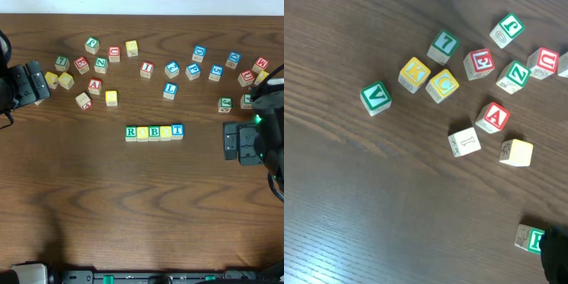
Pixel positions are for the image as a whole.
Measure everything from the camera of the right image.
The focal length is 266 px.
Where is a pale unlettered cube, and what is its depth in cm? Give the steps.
Pixel: (516, 152)
Opposite edges: (513, 166), (519, 139)
Apparent size = √((519 − 513)² + (166 − 139)²) = 28 px
Real size ≈ 3.7 cm
Distance = focal length × real size / apparent size = 266 × 3.7 / 28 = 35.1 cm
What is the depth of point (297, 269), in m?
0.325
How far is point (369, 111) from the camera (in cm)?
34.2
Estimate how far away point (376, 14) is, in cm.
37.5
